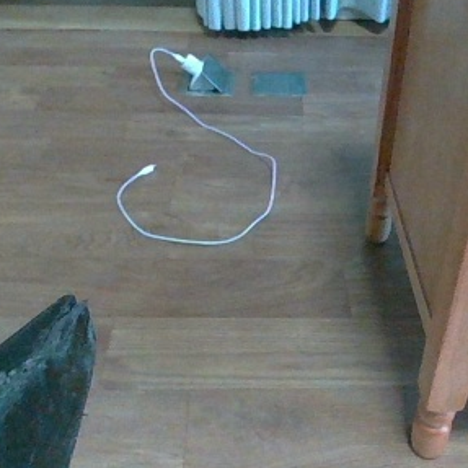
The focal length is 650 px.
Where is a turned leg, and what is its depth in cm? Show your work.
Location: (429, 431)
Edge pixels: (411, 427), (449, 436)
Span in pixels = √((449 - 411)² + (436 - 427)²) = 39 px
Actual span ≈ 3.8 cm
Distance from the camera = focal length · actual span / span in pixels = 650 · 3.8 / 39 = 63.3 cm
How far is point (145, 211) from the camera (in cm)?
103.6
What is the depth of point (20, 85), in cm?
142.1
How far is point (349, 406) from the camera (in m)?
0.73
